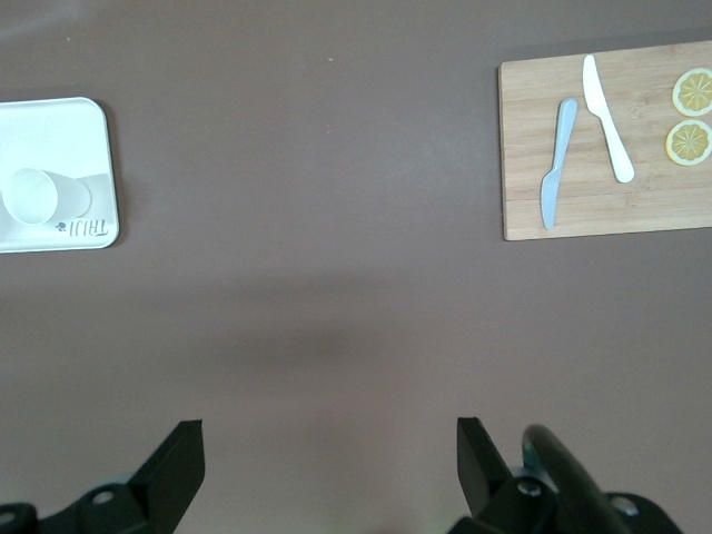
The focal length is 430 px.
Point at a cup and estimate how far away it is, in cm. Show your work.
Location: (39, 199)
Edges: (46, 171), (46, 221)
Size in the image = 221 - 171 = 50 px
True size ≈ 6.7 cm
Distance from the camera = focal length * true size / size in the image = 430 * 6.7 / 50 = 57.6 cm
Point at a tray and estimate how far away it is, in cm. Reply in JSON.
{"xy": [56, 134], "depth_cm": 63.2}
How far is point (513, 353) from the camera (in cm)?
63.3
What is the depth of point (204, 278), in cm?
65.1
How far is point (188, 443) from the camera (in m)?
0.136
